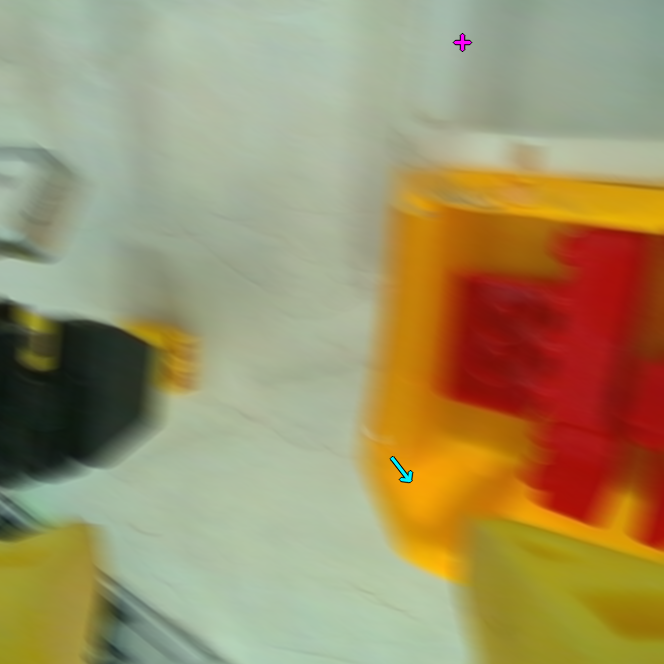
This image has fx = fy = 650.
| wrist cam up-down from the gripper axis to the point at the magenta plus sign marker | up by 2.3 inches |
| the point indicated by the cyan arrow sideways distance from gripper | right by 1.8 inches |
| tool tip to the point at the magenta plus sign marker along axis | 6.2 inches |
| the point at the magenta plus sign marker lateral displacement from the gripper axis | right by 2.4 inches |
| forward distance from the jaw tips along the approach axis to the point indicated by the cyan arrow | 4.2 inches |
